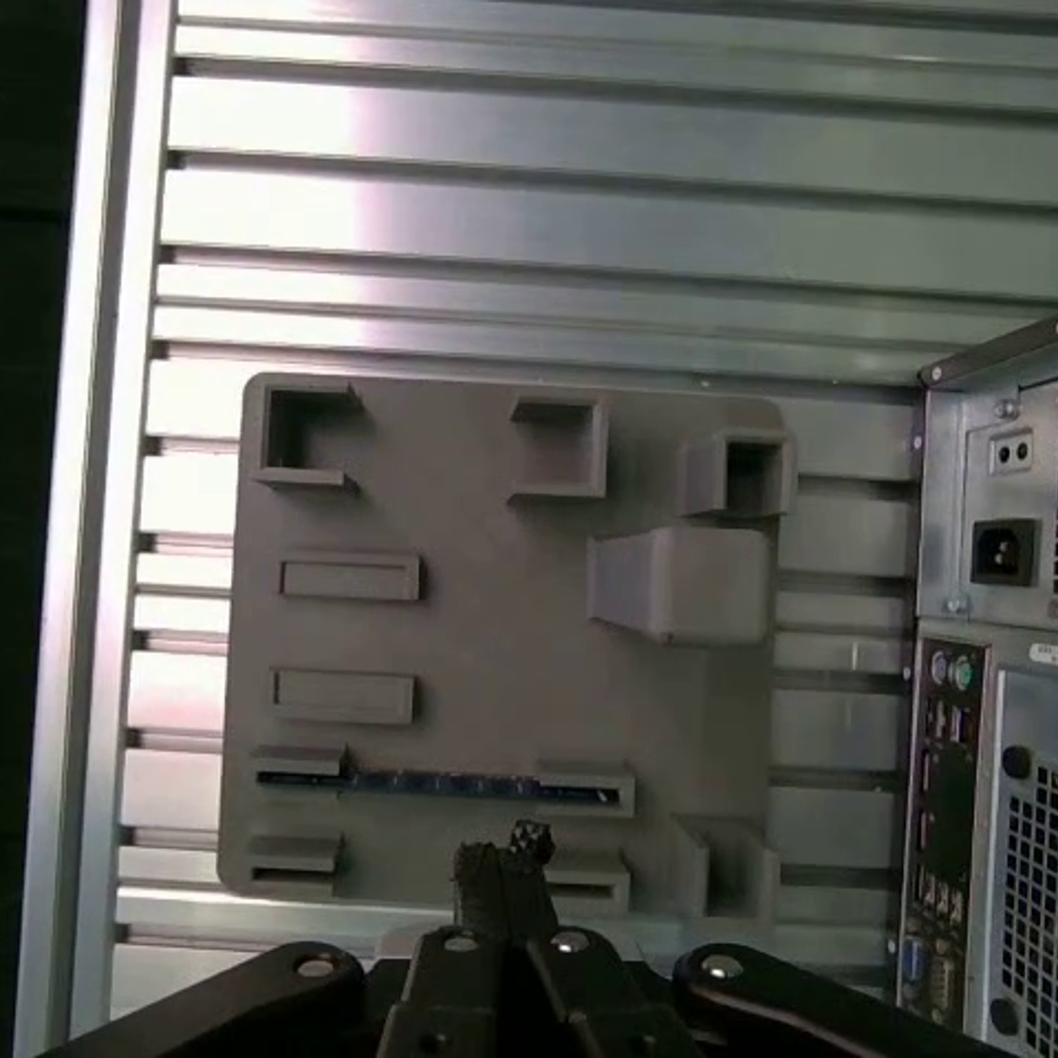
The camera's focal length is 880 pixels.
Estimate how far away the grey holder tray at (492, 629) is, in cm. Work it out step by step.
Real size ≈ 21.6 cm
Edges: (231, 635), (771, 660)
Size in pixels = √((771 - 231)² + (660 - 635)²) = 541 px
Depth = focal length × real size / size in pixels = 880 × 21.6 / 541 = 35.1 cm
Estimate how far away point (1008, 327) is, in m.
0.358
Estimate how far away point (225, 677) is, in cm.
35.3
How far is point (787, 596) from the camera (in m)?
0.355
